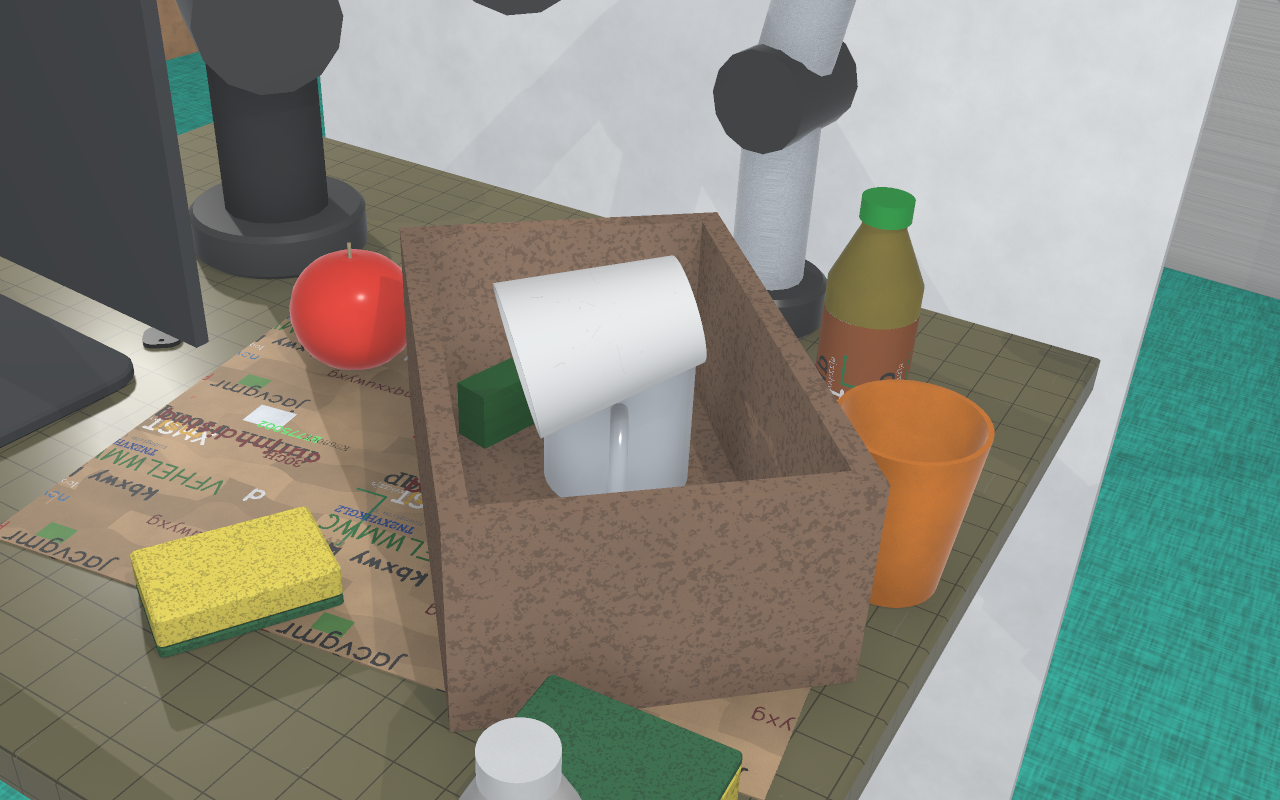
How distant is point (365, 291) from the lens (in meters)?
0.83

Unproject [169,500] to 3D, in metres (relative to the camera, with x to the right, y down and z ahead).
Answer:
(-0.270, 0.058, 0.743)

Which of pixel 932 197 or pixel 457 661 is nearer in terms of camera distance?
pixel 457 661

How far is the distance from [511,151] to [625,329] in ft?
2.29

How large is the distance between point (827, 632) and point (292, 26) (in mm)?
570

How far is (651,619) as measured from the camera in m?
0.59

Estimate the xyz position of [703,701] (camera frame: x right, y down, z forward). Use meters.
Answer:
(0.031, 0.146, 0.626)

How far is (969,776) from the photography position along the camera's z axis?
134.9 centimetres

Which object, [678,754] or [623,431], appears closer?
[678,754]

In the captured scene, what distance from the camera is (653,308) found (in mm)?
643

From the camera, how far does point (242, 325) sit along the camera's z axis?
920 mm

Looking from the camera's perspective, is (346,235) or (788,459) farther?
(346,235)

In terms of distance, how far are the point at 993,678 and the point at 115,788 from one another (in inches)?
36.23

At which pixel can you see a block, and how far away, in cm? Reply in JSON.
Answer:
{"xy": [492, 405], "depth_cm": 78.4}

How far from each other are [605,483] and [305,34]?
40.9 cm

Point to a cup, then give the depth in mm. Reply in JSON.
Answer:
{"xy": [919, 486], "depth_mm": 635}

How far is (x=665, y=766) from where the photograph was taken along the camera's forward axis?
0.54m

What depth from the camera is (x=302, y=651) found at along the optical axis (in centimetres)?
64.5

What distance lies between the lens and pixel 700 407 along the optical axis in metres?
0.85
